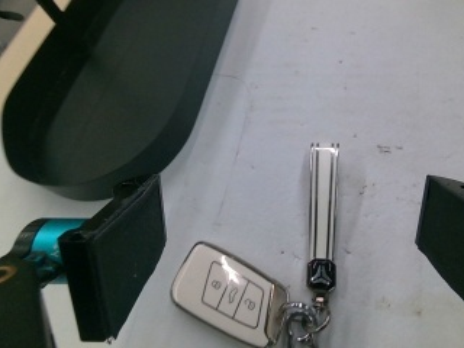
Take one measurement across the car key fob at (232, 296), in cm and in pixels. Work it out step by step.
Actual span: about 6.5 cm
Endpoints: (180, 268), (282, 323)
Apparent span = sqrt((282 - 180)^2 + (323 - 268)^2) = 116 px
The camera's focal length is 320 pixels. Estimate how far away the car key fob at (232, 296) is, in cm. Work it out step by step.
Distance from the camera = focal length * actual span / apparent span = 320 * 6.5 / 116 = 17.9 cm
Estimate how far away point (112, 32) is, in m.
0.32
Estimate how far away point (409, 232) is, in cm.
18.5
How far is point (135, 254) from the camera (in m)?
0.08
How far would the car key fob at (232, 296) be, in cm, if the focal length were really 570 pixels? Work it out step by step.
Distance from the camera = focal length * actual span / apparent span = 570 * 6.5 / 116 = 31.9 cm
